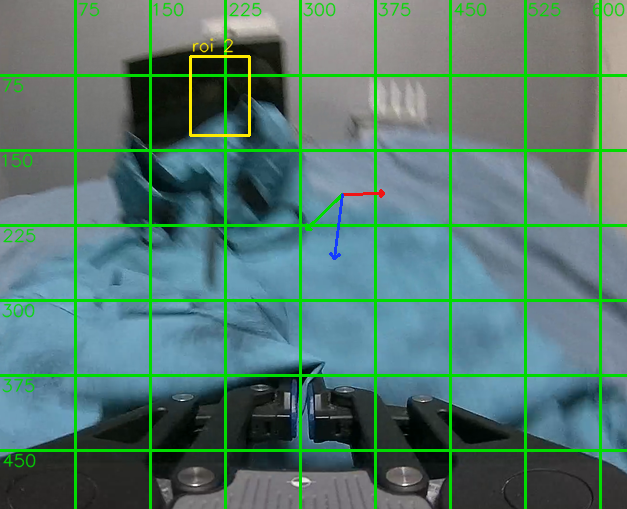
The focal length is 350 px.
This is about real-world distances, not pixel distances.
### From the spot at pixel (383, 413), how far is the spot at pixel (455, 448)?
around 24 mm

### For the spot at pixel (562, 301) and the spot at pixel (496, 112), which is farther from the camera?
the spot at pixel (496, 112)

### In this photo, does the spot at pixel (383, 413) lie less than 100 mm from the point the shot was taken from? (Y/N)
Y

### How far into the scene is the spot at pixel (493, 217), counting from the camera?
around 508 mm

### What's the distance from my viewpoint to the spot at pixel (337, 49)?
around 1683 mm

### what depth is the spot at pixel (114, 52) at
around 1501 mm

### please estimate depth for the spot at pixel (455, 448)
around 60 mm

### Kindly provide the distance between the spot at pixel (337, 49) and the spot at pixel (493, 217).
around 1590 mm

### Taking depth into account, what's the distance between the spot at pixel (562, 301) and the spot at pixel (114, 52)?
around 2174 mm

